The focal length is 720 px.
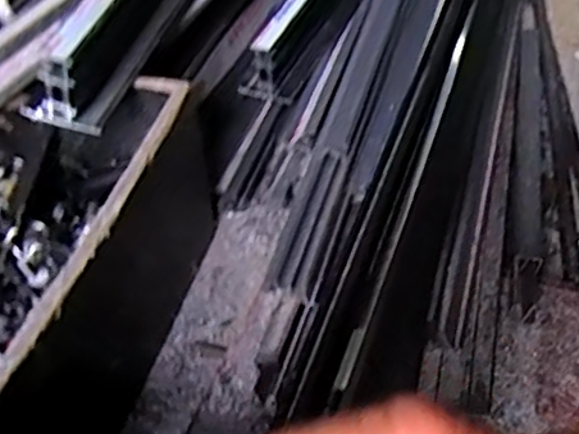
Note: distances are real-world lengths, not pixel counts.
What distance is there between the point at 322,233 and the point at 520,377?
0.757 feet

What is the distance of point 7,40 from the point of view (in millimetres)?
728

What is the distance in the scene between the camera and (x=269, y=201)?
0.833 metres

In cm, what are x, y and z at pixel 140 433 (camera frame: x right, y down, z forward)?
(-13.8, 20.0, 64.1)

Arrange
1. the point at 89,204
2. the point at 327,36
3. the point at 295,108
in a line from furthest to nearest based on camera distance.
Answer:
the point at 327,36
the point at 295,108
the point at 89,204

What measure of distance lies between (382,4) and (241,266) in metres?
0.446

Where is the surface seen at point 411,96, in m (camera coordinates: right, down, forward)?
(0.144, -0.136, 0.879)

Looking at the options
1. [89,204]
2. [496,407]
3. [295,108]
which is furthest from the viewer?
[295,108]

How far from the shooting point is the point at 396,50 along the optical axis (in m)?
0.959

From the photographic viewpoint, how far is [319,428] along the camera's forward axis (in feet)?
0.432

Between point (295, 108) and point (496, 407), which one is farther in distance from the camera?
point (295, 108)

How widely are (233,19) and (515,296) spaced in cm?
54.2

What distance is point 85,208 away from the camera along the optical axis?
0.693m

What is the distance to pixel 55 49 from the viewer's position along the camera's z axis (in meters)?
0.609

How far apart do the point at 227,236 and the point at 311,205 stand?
12.8cm

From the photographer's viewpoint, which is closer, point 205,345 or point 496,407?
point 496,407

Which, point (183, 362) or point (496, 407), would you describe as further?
point (183, 362)

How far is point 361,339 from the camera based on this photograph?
0.618m

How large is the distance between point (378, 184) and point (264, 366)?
23.5 centimetres

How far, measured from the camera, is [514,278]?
0.707 metres

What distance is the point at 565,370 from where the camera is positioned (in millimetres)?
640

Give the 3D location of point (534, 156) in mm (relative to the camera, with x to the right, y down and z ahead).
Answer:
(291, -67, 878)

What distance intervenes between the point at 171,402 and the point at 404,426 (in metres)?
0.574
